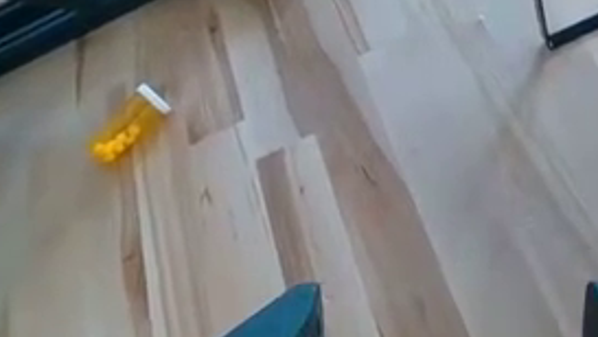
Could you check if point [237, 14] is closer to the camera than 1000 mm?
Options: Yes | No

Yes

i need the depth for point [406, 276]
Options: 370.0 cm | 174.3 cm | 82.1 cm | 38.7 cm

38.7 cm

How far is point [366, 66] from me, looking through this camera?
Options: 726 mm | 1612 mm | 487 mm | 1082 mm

487 mm

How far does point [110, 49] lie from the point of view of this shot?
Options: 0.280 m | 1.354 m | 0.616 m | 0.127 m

0.616 m

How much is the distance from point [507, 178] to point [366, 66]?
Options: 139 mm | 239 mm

139 mm

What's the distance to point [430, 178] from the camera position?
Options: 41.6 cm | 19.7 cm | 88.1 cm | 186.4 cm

41.6 cm

